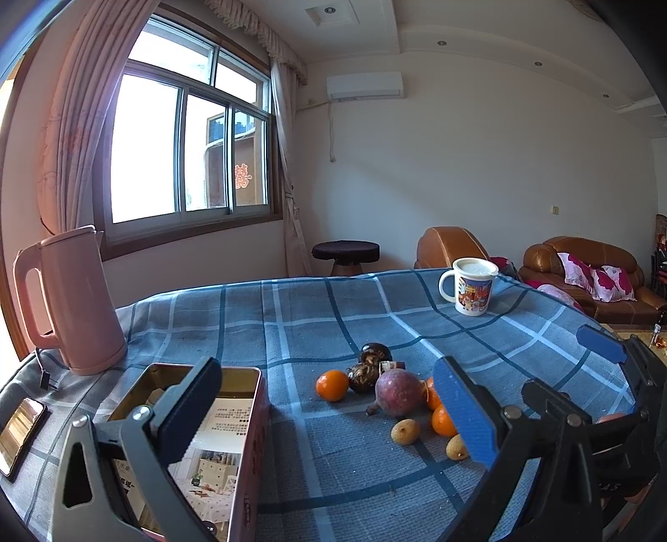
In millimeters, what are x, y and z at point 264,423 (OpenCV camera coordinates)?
(-60, 133, 215)

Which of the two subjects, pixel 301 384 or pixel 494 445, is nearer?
pixel 494 445

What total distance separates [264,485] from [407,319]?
1.206 ft

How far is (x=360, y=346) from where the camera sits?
38.0 cm

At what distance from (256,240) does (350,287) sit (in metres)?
1.695

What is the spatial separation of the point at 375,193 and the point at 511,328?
2.256 metres

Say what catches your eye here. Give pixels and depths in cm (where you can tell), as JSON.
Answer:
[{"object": "pink kettle", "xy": [68, 300]}, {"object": "purple fruit", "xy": [398, 392], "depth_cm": 22.1}, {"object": "open pink tin", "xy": [234, 420], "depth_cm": 23.1}, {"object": "phone", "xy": [18, 433]}, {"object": "stool", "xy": [347, 254], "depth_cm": 211.6}]

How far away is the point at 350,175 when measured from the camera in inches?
94.68

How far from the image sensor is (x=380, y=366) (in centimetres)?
27.8

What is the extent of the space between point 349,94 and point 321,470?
9.207ft

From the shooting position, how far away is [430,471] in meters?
0.163

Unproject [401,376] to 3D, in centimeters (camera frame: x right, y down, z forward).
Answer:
(7.3, 8.8, 23.0)

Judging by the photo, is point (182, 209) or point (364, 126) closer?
point (182, 209)

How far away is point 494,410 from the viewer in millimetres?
64

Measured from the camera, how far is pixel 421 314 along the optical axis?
0.468 metres

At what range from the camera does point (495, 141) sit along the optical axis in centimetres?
184.5

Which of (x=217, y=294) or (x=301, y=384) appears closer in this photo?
(x=301, y=384)

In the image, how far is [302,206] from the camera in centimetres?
262.9
